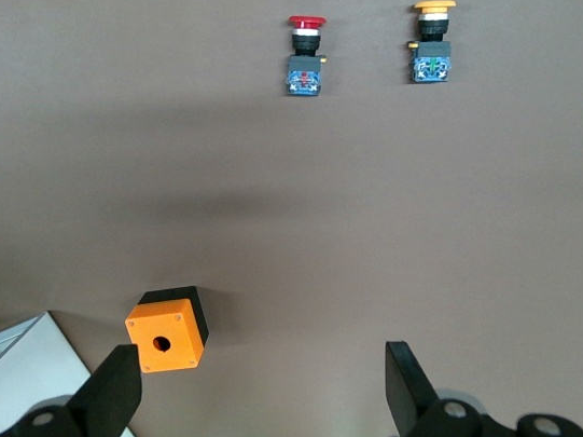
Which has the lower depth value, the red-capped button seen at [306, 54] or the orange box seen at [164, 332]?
The red-capped button is the nearer one.
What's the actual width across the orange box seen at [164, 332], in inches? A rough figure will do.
Maybe 4 inches.
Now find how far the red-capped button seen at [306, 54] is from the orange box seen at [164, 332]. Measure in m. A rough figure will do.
I'd say 0.35 metres.
